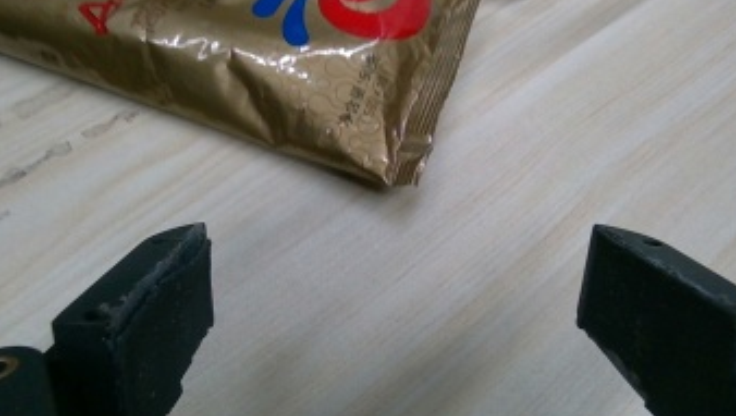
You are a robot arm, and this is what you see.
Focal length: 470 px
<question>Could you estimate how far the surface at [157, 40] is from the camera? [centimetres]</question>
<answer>14.9</answer>
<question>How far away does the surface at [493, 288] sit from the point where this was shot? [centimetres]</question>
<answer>14.1</answer>
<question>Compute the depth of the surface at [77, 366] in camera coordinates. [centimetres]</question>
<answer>6.0</answer>
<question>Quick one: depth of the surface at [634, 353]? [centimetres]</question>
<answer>8.4</answer>
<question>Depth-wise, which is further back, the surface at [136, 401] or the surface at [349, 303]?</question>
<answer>surface at [349, 303]</answer>
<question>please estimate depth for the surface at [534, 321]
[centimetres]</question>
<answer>13.7</answer>
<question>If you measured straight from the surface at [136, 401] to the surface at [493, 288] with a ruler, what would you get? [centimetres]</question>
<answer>10.4</answer>
